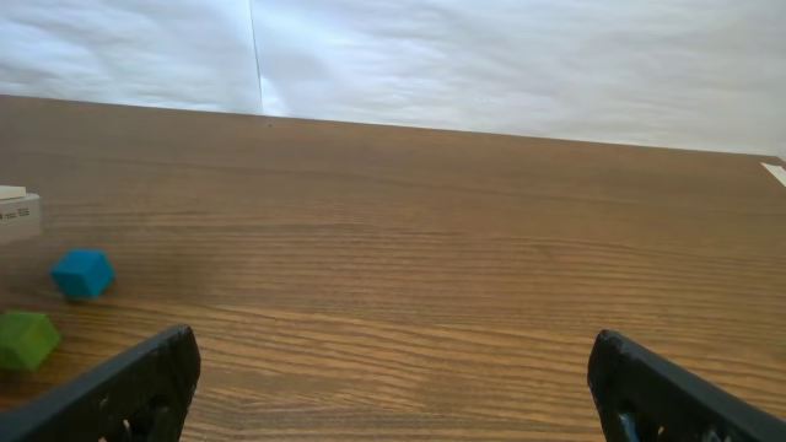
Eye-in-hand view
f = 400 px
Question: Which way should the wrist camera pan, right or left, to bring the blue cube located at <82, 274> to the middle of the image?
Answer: left

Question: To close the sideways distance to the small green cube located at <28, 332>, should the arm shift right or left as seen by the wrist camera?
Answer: left

